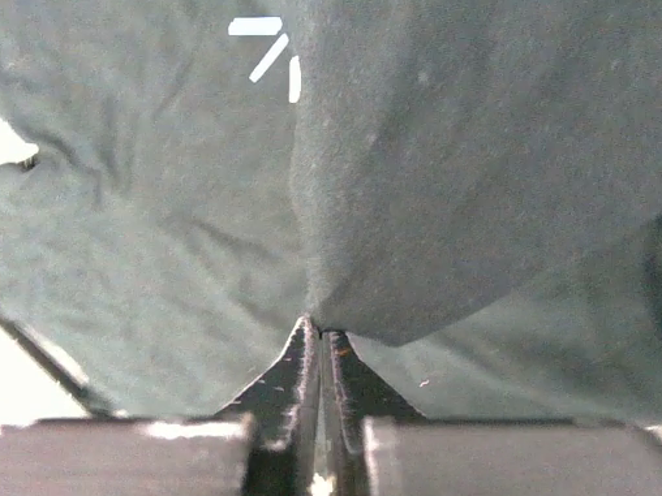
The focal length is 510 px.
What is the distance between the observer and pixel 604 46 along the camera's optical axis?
16.3 centimetres

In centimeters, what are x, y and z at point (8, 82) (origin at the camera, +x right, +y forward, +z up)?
(-17.0, 26.7, 8.7)

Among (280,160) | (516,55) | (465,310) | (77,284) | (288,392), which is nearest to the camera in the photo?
(288,392)

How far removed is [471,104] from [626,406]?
5.38 inches

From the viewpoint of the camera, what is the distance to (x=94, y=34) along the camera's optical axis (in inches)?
9.30

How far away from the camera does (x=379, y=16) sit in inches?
6.78

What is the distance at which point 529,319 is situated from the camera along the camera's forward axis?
8.30 inches

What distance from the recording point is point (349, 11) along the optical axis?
174 mm

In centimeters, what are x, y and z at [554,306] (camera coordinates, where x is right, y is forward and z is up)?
(9.0, 20.4, -2.4)

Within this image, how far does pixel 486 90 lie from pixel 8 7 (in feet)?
0.760

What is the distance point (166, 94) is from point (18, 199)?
0.440ft

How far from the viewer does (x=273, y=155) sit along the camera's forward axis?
8.91 inches

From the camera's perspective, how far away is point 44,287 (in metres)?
0.330

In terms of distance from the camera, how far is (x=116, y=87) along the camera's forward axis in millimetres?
243

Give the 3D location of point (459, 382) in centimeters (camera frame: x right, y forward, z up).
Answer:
(6.0, 23.7, -6.3)

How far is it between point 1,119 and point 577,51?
0.937ft

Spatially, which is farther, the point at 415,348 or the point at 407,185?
the point at 415,348

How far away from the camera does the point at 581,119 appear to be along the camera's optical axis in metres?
0.172

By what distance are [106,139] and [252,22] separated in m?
0.103

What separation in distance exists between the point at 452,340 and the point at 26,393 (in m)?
0.349

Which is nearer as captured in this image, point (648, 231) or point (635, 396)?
point (648, 231)

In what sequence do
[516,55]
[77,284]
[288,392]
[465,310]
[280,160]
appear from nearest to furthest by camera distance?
[288,392] → [516,55] → [465,310] → [280,160] → [77,284]

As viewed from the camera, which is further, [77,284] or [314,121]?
[77,284]
